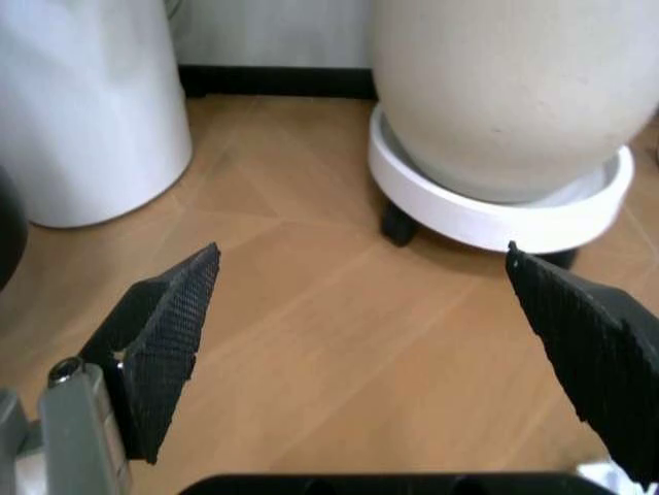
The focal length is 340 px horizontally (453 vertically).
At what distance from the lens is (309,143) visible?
0.774 metres

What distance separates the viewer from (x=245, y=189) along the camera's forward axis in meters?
0.666

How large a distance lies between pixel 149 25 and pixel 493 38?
0.546 m

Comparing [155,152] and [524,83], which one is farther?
[155,152]

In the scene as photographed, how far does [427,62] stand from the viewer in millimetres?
386

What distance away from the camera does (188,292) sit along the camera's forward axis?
92mm

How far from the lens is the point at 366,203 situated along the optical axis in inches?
24.62

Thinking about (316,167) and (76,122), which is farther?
(316,167)

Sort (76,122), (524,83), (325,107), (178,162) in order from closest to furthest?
(524,83)
(76,122)
(178,162)
(325,107)

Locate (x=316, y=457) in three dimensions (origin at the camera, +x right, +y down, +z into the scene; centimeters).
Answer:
(-1.3, 16.2, 34.8)

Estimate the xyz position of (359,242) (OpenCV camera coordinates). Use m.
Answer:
(0.051, -0.009, 0.556)

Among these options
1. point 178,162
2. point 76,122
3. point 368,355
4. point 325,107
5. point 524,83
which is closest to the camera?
point 524,83

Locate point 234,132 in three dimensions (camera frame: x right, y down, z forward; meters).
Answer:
(-0.236, -0.219, 0.824)

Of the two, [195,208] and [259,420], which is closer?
[259,420]

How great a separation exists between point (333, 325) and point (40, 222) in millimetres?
571

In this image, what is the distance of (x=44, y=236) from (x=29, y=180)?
0.076 metres

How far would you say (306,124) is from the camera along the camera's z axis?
83.6cm

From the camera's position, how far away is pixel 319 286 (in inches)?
19.61

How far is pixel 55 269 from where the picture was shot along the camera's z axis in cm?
53.3

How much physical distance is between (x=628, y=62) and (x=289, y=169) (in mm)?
537

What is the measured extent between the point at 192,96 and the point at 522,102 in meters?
0.893

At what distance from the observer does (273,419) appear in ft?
1.226

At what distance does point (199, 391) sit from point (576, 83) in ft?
1.577
